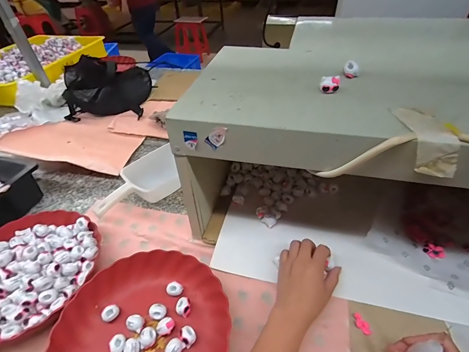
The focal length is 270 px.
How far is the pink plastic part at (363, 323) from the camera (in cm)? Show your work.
Edges: (353, 314), (371, 333)
Real span ≈ 4.1 cm
Apparent span = sqrt((371 - 353)^2 + (333 - 314)^2) = 26 px
Distance from the camera = focal length * real span / apparent span = 270 * 4.1 / 26 = 42.6 cm
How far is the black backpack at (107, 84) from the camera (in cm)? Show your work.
Edges: (63, 91), (151, 91)
Real span ≈ 31.2 cm
Apparent span = 151 - 63 = 88 px
Distance from the camera = focal length * real span / apparent span = 270 * 31.2 / 88 = 95.7 cm
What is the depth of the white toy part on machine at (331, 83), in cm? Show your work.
Edges: (319, 84), (339, 84)
Real span ≈ 2.9 cm
Apparent span = 339 - 319 = 20 px
Distance from the camera = focal length * real span / apparent span = 270 * 2.9 / 20 = 39.1 cm
